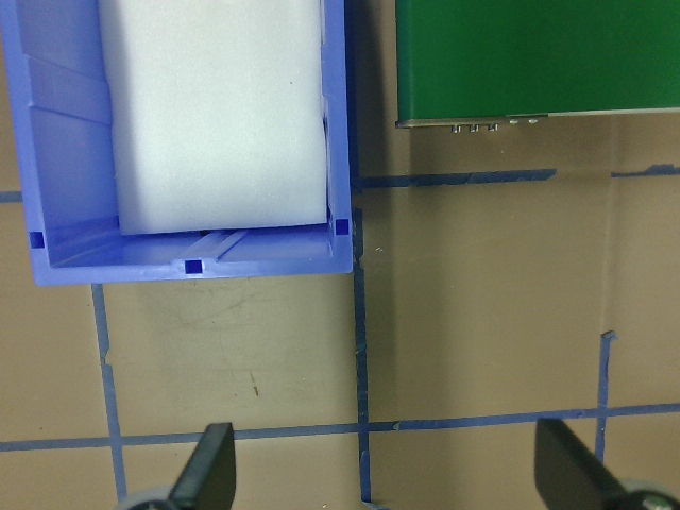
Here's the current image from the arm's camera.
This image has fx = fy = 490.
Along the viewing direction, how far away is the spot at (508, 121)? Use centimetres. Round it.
37 cm
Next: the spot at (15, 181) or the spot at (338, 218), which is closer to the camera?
the spot at (338, 218)
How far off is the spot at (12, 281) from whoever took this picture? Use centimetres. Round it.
45 cm
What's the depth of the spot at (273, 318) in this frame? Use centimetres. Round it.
46 cm
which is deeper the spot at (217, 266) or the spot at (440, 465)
the spot at (440, 465)
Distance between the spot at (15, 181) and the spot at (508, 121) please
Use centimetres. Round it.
42 cm
